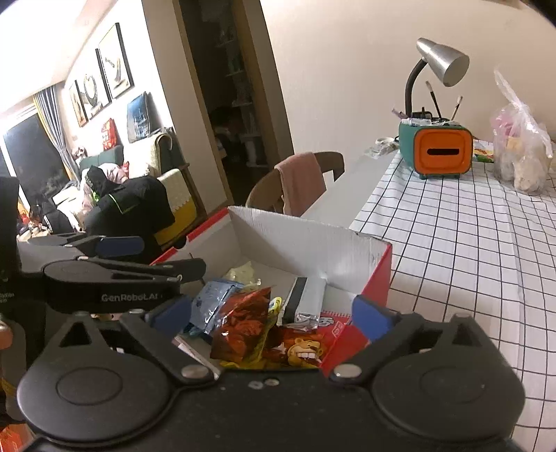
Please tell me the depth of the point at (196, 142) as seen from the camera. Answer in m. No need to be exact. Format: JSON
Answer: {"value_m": 1.9}
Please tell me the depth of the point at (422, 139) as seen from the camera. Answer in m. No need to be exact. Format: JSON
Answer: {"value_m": 0.5}
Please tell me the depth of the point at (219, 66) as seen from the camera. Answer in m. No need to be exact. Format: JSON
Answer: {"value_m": 2.6}
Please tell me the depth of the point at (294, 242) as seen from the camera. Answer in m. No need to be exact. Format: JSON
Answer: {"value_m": 0.4}
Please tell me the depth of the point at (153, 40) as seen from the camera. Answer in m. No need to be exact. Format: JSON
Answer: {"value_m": 1.4}
